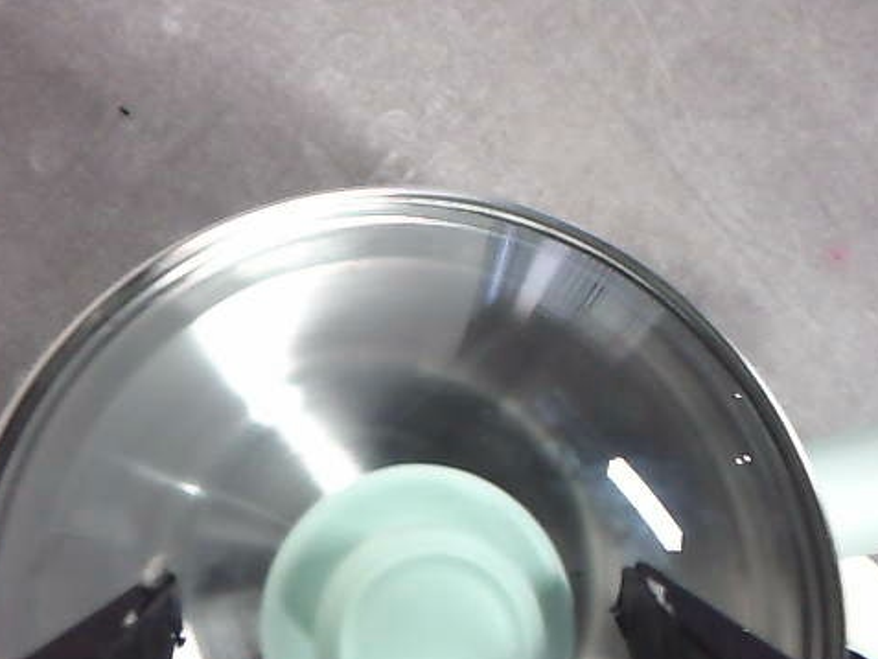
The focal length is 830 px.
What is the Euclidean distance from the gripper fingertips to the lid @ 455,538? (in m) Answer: The fingertips are 0.016 metres from the lid @ 455,538.
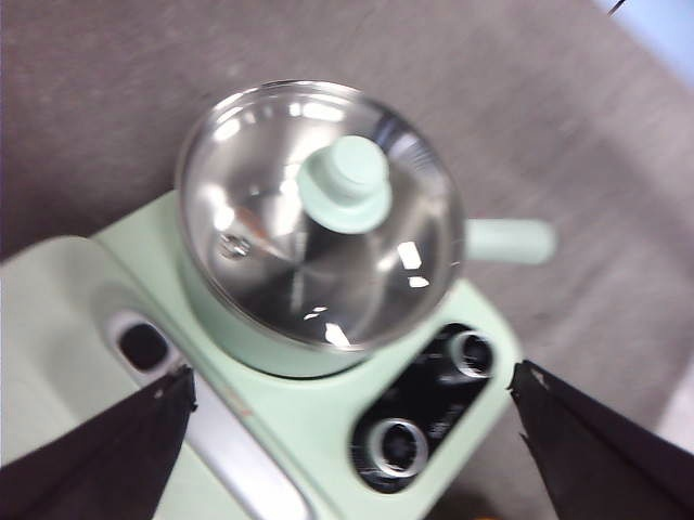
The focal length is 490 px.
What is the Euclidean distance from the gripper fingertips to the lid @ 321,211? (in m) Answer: The fingertips are 0.128 metres from the lid @ 321,211.
